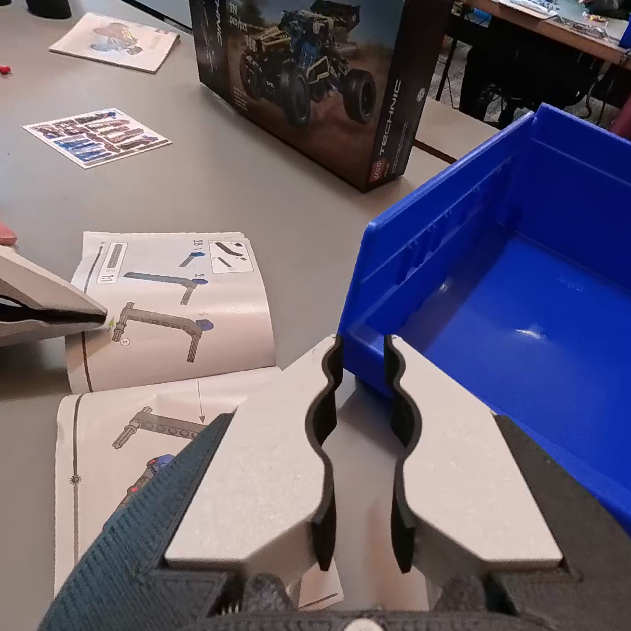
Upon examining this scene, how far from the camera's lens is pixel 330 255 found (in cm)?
32.5

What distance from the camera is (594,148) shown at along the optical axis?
320mm

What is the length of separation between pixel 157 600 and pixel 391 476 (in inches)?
6.34

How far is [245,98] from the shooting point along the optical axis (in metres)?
0.456

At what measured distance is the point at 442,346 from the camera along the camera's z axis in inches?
10.36

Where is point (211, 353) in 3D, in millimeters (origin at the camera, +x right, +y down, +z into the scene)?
(-57, 24, 227)

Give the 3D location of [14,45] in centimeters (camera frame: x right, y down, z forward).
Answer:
(-30.7, -27.2, 50.1)

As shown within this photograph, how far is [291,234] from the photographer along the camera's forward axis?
336mm

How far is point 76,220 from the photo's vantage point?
313 mm

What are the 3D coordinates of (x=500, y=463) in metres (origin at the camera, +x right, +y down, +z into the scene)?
(0.038, 0.031, 0.072)

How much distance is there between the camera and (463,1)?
4.619 feet

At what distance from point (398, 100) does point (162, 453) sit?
1.084 ft

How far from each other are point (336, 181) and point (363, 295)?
0.803ft

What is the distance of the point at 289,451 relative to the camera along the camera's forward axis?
81mm

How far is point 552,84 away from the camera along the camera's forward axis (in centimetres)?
145.1
